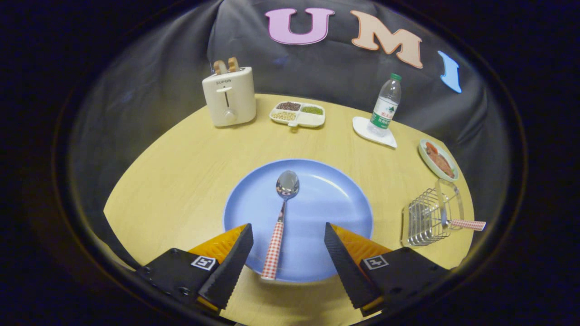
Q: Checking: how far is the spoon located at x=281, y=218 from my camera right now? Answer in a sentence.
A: Relative to the camera, the spoon located at x=281, y=218 sits at a depth of 182mm.
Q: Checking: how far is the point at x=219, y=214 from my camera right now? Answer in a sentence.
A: Relative to the camera, the point at x=219, y=214 sits at a depth of 207mm.
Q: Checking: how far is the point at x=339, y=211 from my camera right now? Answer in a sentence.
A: Relative to the camera, the point at x=339, y=211 sits at a depth of 214mm.
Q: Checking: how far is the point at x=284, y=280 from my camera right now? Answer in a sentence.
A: Relative to the camera, the point at x=284, y=280 sits at a depth of 121mm.
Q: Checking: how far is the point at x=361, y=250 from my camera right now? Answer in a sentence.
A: Relative to the camera, the point at x=361, y=250 sits at a depth of 87mm.
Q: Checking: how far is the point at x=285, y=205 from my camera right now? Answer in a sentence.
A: Relative to the camera, the point at x=285, y=205 sits at a depth of 219mm.
